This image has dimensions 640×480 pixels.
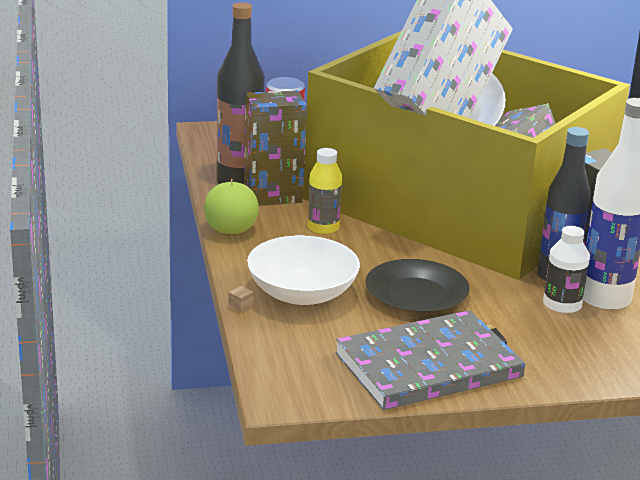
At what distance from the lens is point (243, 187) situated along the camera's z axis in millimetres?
2032

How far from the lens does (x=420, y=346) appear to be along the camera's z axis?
1.757 m

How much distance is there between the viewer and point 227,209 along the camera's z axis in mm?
2007

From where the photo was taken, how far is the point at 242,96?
83.19 inches

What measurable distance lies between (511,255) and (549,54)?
0.712m

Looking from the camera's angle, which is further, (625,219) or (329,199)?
(329,199)

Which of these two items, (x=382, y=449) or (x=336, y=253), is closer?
(x=336, y=253)

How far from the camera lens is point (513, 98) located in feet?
7.219

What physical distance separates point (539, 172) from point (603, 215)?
114 mm

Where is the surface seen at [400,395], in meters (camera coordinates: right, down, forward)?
(0.100, 0.193, 1.664)

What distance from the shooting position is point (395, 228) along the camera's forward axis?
81.69 inches

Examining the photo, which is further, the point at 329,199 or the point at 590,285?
the point at 329,199

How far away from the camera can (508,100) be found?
7.243ft

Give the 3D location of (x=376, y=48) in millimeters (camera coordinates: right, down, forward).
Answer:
(92, -312, 2182)

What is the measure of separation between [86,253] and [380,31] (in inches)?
43.78

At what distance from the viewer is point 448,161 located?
1.967 metres

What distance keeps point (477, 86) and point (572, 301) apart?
0.376 metres
